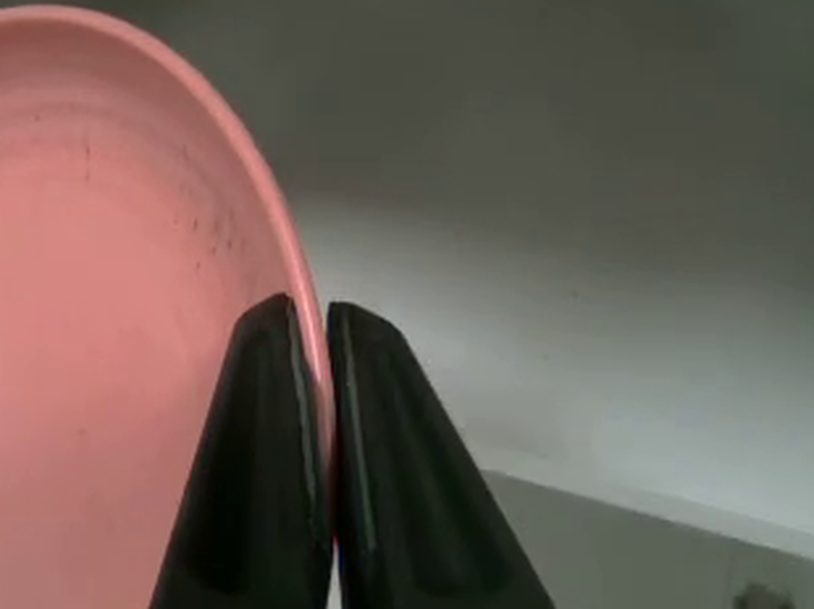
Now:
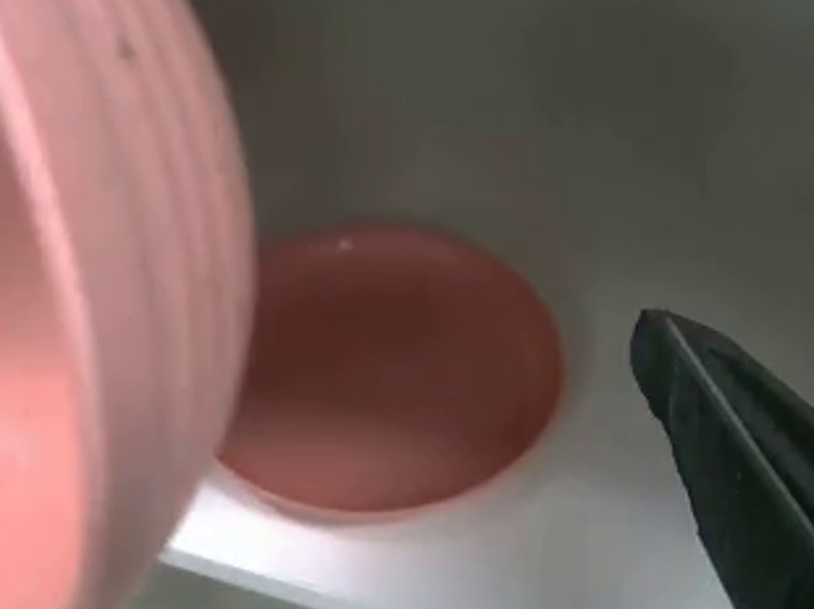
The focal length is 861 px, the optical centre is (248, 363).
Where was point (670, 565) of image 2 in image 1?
[669, 349]
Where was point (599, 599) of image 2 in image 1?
[581, 387]
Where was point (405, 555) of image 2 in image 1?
hidden
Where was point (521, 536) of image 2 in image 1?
[494, 320]
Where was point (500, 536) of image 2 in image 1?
[469, 320]
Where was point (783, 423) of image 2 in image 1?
on the gripper
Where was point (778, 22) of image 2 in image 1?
out of view
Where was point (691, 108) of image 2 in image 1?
out of view
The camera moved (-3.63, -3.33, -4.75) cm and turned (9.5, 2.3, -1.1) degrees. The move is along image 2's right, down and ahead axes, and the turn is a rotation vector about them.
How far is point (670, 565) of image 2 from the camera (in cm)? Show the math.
Same point in image 1: (669, 349)
Lens distortion: small
Corrected for the turn = (669, 349) rotated by (-9.5, -2.3, 1.1) degrees = (630, 499)
Shift in y = 499 - 565 = -66 px
Pixels from centre = 499 - 363 = 136 px
Depth = (focal length * move down - pixels from centre * move ahead) / shift = (861 * (-3.33) - 136 * (-4.75)) / (-66) = (-2867.13 - (-646)) / (-66) = -2221.13 / (-66) = 33.7 cm
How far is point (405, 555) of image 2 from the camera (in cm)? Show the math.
Same point in image 1: hidden, so can't triangulate
Depth: about 33.6 cm
